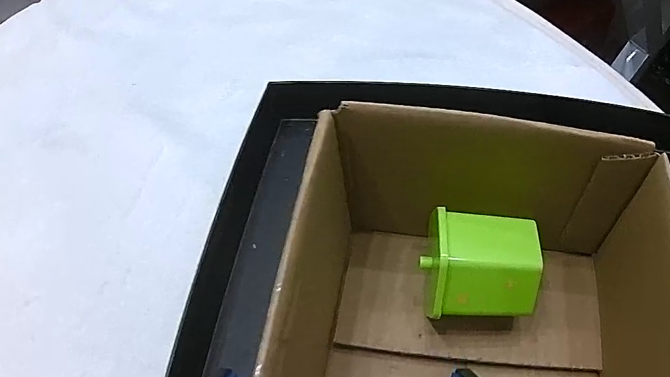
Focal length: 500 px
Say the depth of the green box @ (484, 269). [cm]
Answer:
21.5 cm
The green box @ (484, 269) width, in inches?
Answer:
2.4 in
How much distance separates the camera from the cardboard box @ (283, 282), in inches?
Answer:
6.8 in
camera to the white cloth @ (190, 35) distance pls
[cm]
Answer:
42.5 cm
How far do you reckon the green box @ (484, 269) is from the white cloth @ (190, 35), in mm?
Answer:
368 mm
